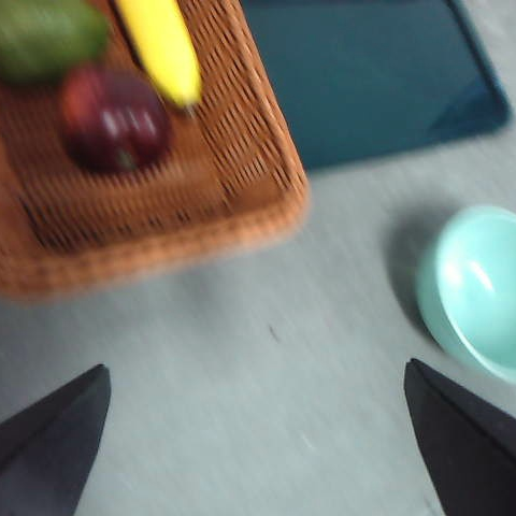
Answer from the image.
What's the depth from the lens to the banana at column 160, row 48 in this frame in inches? 12.3
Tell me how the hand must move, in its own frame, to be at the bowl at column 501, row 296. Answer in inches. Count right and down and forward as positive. (7.9, 4.0, 10.5)
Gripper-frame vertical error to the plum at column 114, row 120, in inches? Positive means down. -1.9
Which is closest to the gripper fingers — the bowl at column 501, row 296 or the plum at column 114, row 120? plum
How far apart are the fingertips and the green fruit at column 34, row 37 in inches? 10.1
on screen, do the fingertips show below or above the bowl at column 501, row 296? below
